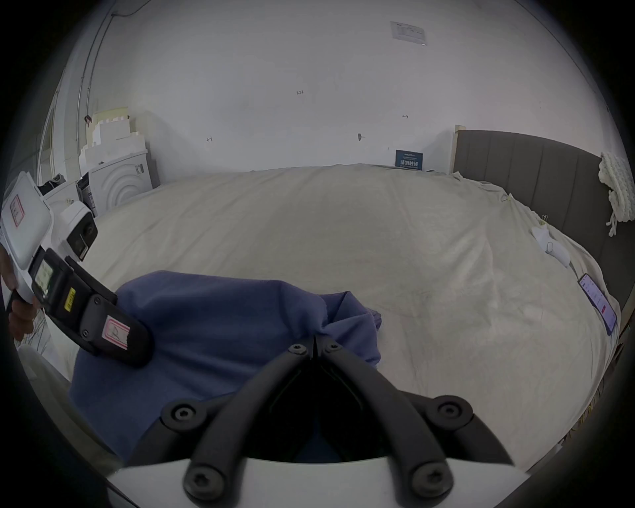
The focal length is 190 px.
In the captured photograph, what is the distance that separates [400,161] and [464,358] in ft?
3.753

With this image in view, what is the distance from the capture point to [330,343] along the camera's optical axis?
0.091 meters

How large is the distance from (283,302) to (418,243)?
0.679 ft

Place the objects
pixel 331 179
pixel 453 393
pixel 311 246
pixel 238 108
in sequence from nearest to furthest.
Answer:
pixel 453 393 < pixel 311 246 < pixel 331 179 < pixel 238 108

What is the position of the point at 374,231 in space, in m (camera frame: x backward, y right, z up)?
(-0.273, 0.084, 0.035)

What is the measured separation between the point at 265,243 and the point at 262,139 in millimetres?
1034

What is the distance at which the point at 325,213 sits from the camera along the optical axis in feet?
1.076

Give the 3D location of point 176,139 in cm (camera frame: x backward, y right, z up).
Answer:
(-96.7, -106.5, 86.9)

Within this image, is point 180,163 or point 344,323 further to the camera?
point 180,163

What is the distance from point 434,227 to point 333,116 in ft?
3.135

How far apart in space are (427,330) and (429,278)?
0.071m

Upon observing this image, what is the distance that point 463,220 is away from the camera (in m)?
0.296

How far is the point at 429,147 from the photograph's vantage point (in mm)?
892

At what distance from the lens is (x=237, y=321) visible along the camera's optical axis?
13.0 centimetres

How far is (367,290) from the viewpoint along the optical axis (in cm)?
17.7

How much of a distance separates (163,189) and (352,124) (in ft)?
3.838

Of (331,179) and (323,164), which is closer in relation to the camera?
(331,179)

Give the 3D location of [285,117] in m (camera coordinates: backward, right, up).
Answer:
(-0.899, -0.190, 0.800)

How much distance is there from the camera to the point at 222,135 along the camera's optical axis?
3.168 feet

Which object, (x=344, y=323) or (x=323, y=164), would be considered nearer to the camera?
(x=344, y=323)

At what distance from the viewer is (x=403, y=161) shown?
967mm

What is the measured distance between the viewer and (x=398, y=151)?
37.16 inches

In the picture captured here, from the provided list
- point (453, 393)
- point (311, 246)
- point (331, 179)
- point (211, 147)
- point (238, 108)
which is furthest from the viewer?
point (211, 147)
